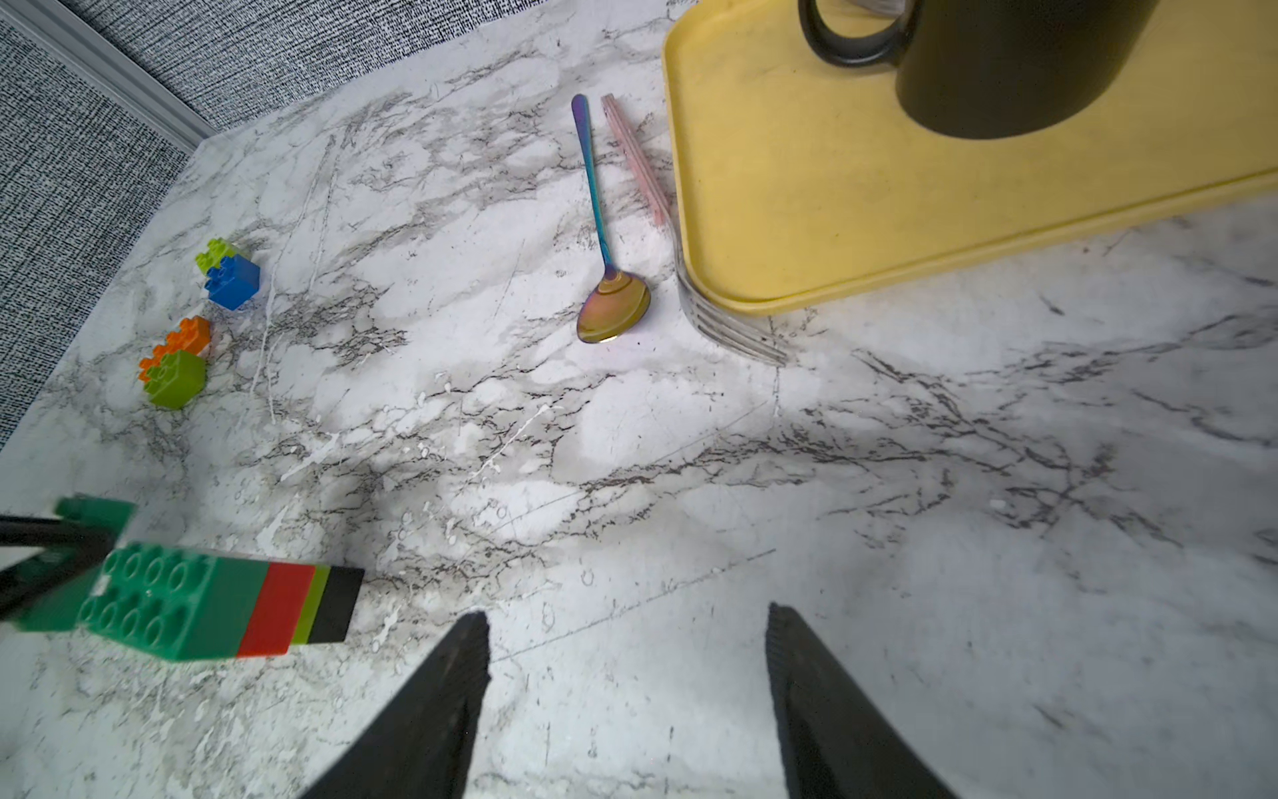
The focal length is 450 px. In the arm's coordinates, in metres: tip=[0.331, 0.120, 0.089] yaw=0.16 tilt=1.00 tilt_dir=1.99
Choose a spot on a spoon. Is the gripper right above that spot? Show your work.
Spoon: at (619, 301)
Going straight down, the gripper lands at: (707, 642)
Offset right in the picture ≈ -0.029 m
Offset up in the picture ≈ 0.136 m
Picture right, in the arm's axes = (cos(yaw), sin(yaw)) = (cos(0.16), sin(0.16)) = (0.987, 0.159)
Picture up, in the arm's axes = (-sin(yaw), cos(yaw)) = (-0.159, 0.987)
Move = offset right × picture right + offset up × picture up = -0.029 × (0.987, 0.159) + 0.136 × (-0.159, 0.987) = (-0.050, 0.130) m
Target = tip + move = (0.331, 0.120) + (-0.050, 0.130) = (0.281, 0.250) m
Length of the move = √((-0.050)² + 0.130²) = 0.139 m
Lined up (within 0.02 m)? 0.139 ≥ 0.02, so no
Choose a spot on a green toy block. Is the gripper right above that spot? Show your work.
Green toy block: at (175, 603)
Going straight down, the gripper lands at: (707, 642)
Offset right in the picture ≈ -0.171 m
Offset up in the picture ≈ 0.008 m
Picture right, in the arm's axes = (cos(yaw), sin(yaw)) = (cos(0.16), sin(0.16)) = (0.987, 0.159)
Picture up, in the arm's axes = (-sin(yaw), cos(yaw)) = (-0.159, 0.987)
Move = offset right × picture right + offset up × picture up = -0.171 × (0.987, 0.159) + 0.008 × (-0.159, 0.987) = (-0.170, -0.019) m
Target = tip + move = (0.331, 0.120) + (-0.170, -0.019) = (0.161, 0.101) m
Length of the move = √((-0.170)² + (-0.019)²) = 0.171 m
Lined up (within 0.02 m)? 0.171 ≥ 0.02, so no
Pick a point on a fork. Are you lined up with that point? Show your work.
Fork: at (716, 323)
Going straight down, the gripper lands at: (707, 642)
Offset right in the picture ≈ 0.017 m
Offset up in the picture ≈ 0.116 m
Picture right, in the arm's axes = (cos(yaw), sin(yaw)) = (cos(0.16), sin(0.16)) = (0.987, 0.159)
Picture up, in the arm's axes = (-sin(yaw), cos(yaw)) = (-0.159, 0.987)
Move = offset right × picture right + offset up × picture up = 0.017 × (0.987, 0.159) + 0.116 × (-0.159, 0.987) = (-0.002, 0.117) m
Target = tip + move = (0.331, 0.120) + (-0.002, 0.117) = (0.329, 0.237) m
Length of the move = √((-0.002)² + 0.117²) = 0.117 m
Lined up (within 0.02 m)? 0.117 ≥ 0.02, so no
